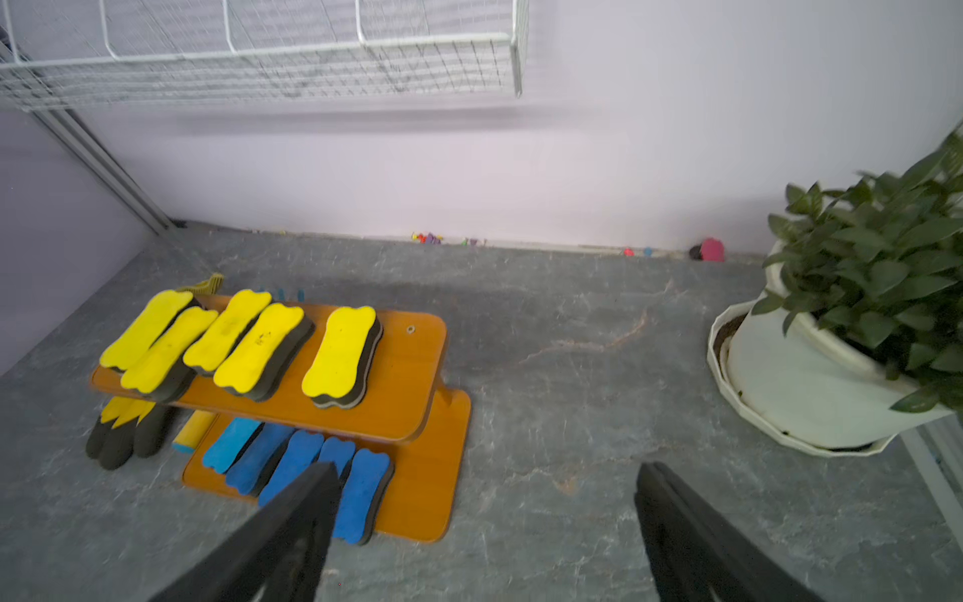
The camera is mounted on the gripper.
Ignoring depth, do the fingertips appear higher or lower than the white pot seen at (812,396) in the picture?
lower
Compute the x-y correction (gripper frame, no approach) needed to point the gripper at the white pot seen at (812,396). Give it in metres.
right by 0.267 m, down by 0.106 m
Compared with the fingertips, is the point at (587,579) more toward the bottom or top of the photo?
bottom
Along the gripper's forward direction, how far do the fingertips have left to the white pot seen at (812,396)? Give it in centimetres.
15.1 cm
